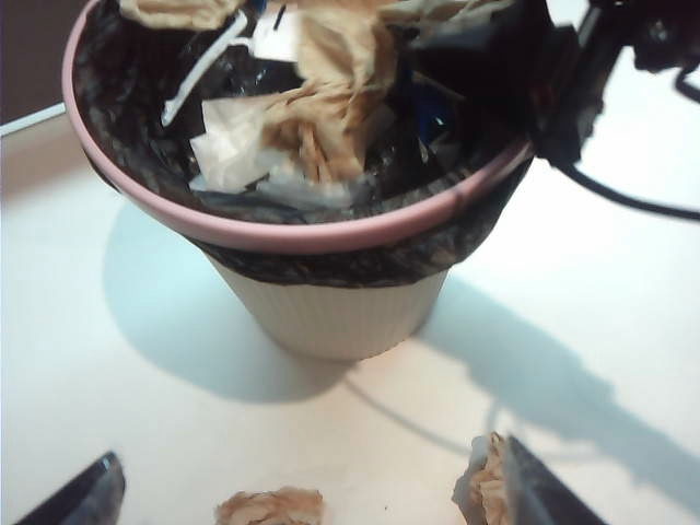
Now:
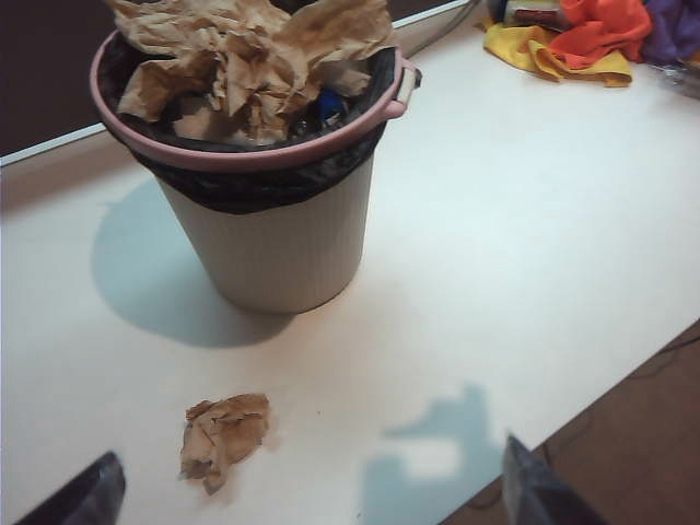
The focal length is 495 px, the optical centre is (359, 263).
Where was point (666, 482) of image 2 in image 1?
out of view
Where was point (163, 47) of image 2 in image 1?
[176, 16]
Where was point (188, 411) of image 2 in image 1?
[220, 507]
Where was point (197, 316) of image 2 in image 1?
[232, 357]
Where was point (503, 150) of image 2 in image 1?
[628, 130]
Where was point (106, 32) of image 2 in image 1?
out of view
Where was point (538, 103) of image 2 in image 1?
hidden
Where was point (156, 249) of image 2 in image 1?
[182, 260]
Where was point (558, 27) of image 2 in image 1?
out of view
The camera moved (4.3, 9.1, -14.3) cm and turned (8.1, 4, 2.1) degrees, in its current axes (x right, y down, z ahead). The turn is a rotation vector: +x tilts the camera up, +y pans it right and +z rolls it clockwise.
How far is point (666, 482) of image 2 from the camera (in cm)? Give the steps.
Match in image 1: out of view, so can't triangulate
Estimated depth: about 113.4 cm
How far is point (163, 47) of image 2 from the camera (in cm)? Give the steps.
Match in image 1: (176, 16)
Lens distortion: small
With the camera's turn undone = (176, 16) rotated by (-8.1, -4, -2.1) degrees = (140, 100)
Shift in y = 100 - 47 = 53 px
Pixels from centre = 100 - 263 = -163 px
Depth = (focal length * move down - pixels from centre * move ahead) / shift = (495 * 9.1 - (-163) * (-14.3)) / 53 = (4504.5 - 2330.9) / 53 = 2173.6 / 53 = 41.0 cm
